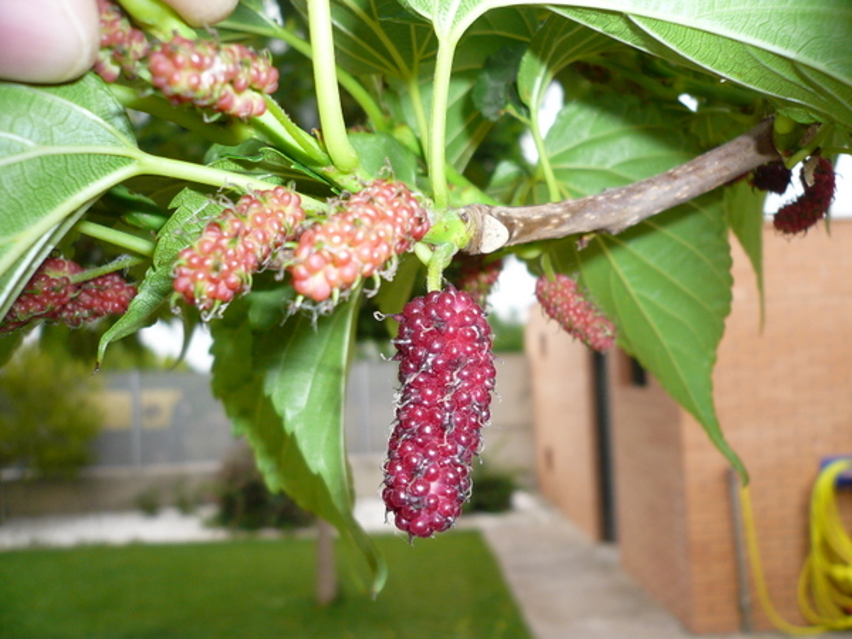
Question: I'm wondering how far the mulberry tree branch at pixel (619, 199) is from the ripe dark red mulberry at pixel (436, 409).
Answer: 0.039 m

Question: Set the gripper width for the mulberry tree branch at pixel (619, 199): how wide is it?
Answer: 0.005 m

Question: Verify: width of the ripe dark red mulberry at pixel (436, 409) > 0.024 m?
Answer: No

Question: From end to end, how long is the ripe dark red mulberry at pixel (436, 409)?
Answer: 0.030 m

